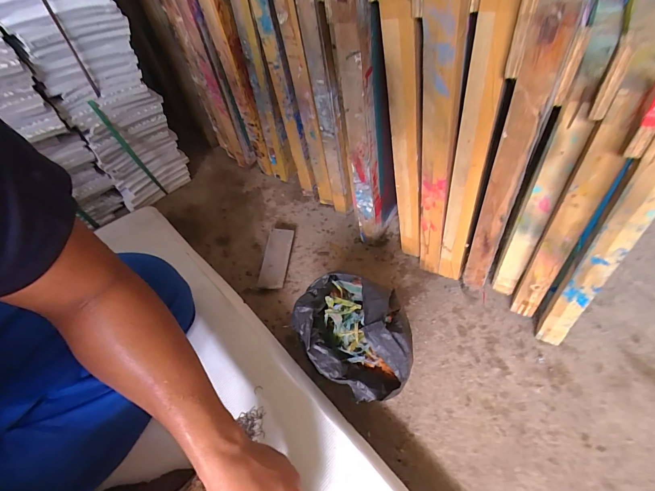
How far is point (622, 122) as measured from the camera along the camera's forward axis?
0.994 ft

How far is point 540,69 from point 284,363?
475 millimetres

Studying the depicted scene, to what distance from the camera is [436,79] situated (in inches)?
14.45

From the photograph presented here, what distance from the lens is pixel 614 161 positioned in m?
0.328

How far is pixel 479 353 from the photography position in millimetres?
550

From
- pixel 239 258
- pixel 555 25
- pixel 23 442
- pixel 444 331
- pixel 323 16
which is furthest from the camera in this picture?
pixel 239 258

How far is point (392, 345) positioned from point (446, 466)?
0.756ft

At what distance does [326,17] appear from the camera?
0.396 m

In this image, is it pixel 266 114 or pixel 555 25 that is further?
pixel 266 114

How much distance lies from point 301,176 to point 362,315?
368 mm

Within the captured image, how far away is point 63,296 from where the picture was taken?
1.042 ft

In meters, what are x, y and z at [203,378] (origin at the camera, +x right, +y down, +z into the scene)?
(-0.144, 0.153, 0.364)

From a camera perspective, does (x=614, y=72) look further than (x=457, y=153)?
No

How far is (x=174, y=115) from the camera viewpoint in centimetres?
83.9

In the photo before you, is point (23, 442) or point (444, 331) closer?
point (23, 442)

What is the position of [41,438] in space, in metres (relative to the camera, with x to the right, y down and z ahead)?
(-0.303, 0.204, 0.334)

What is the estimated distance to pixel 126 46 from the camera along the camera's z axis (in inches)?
20.46

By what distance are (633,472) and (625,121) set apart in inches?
19.58

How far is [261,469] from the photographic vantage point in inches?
13.18

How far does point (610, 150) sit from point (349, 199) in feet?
1.391

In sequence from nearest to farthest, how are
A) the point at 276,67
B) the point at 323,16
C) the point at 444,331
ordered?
the point at 323,16, the point at 276,67, the point at 444,331

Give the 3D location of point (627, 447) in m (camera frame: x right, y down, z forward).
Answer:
(0.447, 0.302, 0.471)

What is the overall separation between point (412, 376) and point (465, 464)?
0.448ft
